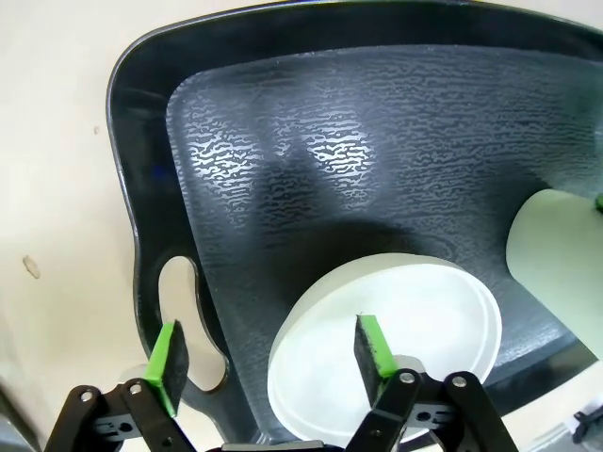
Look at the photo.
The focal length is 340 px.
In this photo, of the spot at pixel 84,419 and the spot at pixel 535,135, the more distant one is the spot at pixel 535,135.
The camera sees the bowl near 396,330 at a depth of 17.3 centimeters.
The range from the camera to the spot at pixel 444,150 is 16.4 centimeters.
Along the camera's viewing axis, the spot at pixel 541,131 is 16.5 centimeters out.
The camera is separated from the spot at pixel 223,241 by 17.0 centimeters.
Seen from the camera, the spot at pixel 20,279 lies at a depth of 16.9 centimeters.
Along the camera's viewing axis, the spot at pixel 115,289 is 17.7 centimeters out.
